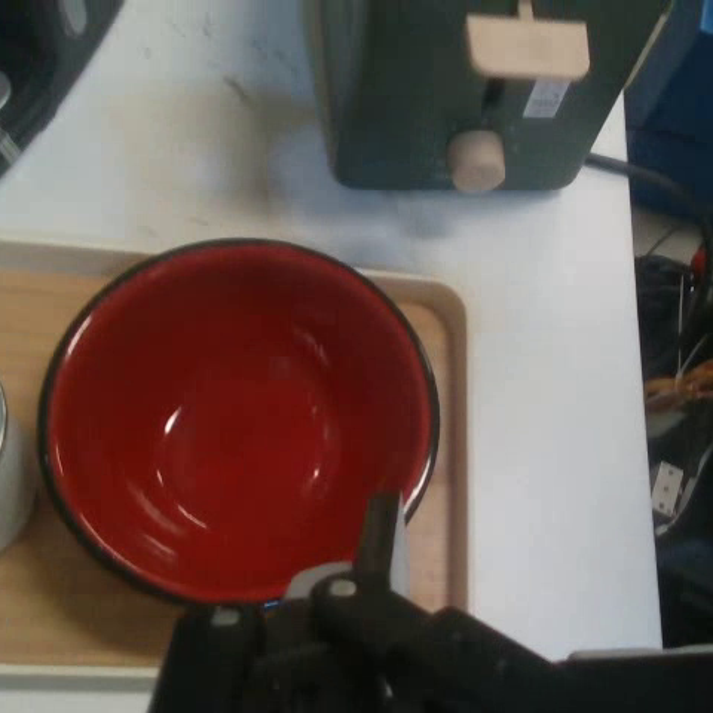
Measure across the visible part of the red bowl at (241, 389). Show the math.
True size ≈ 15.4 cm
Opposite edges: (60, 511), (407, 323)
Size in the image = √((407 − 60)² + (511 − 323)²) = 395 px
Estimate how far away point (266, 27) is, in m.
0.514
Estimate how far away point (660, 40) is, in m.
1.083
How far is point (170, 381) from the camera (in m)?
0.394
